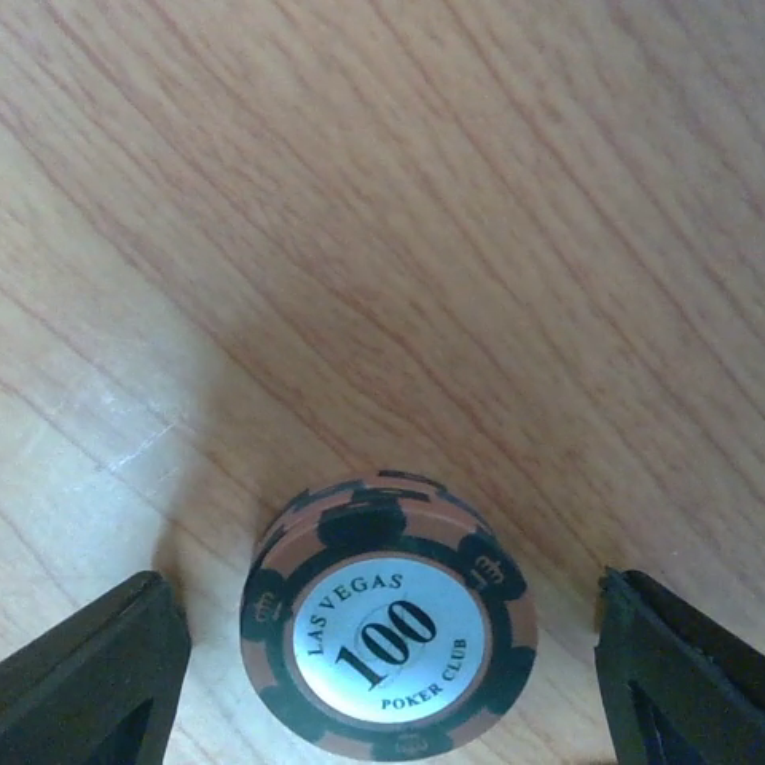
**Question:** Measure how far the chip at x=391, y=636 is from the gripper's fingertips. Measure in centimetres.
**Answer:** 1.2

